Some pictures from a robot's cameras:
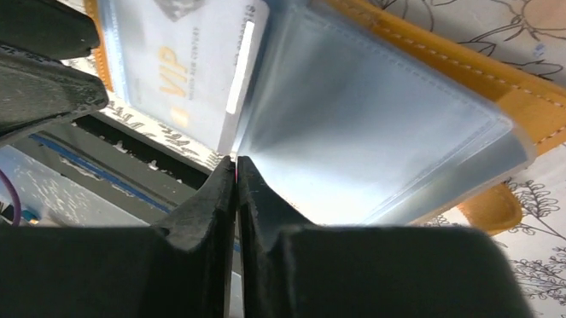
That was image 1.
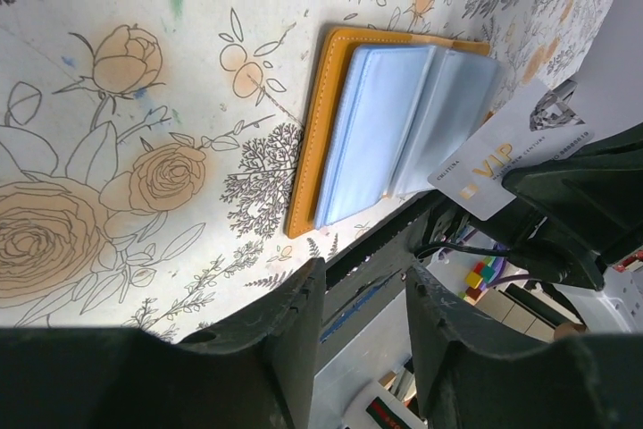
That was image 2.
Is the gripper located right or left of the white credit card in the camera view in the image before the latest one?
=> Right.
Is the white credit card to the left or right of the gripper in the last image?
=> Right.
